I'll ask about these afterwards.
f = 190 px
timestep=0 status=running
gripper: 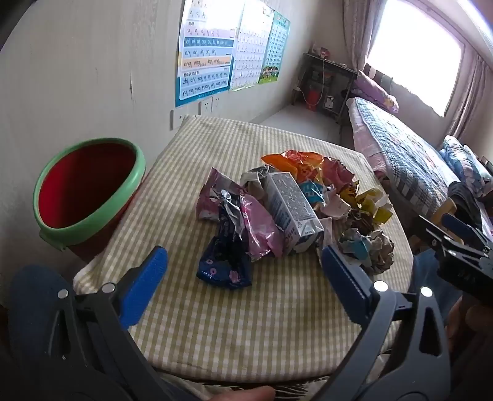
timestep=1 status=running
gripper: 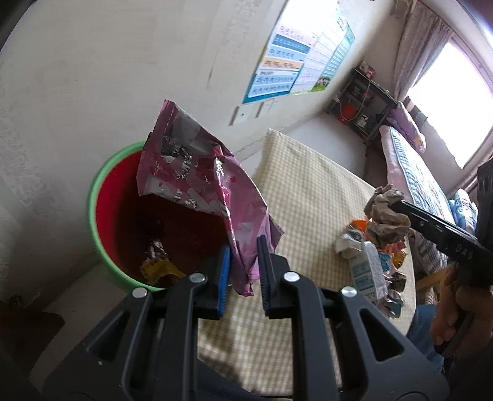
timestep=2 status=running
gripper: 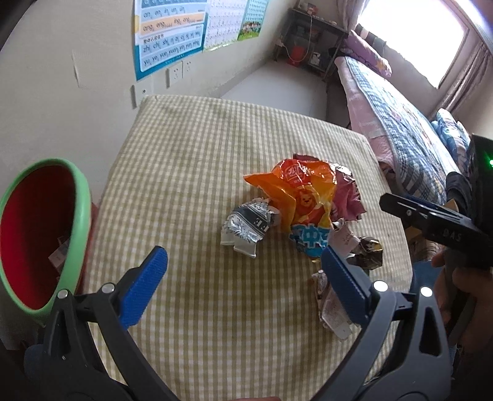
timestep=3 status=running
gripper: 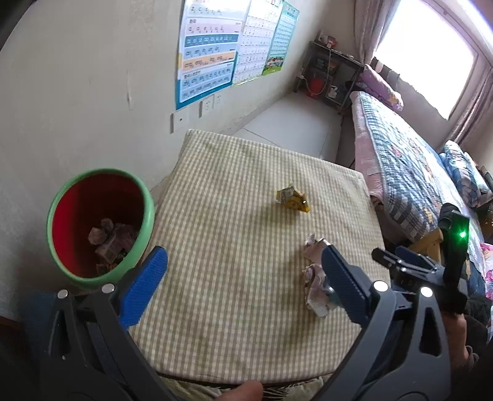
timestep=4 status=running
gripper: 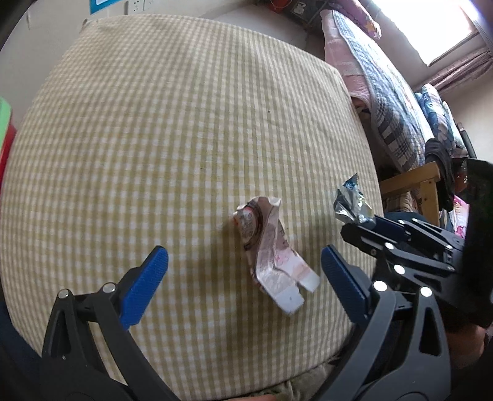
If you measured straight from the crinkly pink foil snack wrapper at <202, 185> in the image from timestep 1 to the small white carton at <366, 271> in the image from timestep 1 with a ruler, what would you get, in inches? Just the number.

12.0

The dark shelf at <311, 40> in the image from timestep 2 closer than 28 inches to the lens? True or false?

False.

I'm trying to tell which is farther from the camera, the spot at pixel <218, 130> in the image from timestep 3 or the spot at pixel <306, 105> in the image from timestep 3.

spot at pixel <306, 105> in the image from timestep 3

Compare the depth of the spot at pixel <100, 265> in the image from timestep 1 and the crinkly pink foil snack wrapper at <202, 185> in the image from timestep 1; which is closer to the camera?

crinkly pink foil snack wrapper at <202, 185> in the image from timestep 1

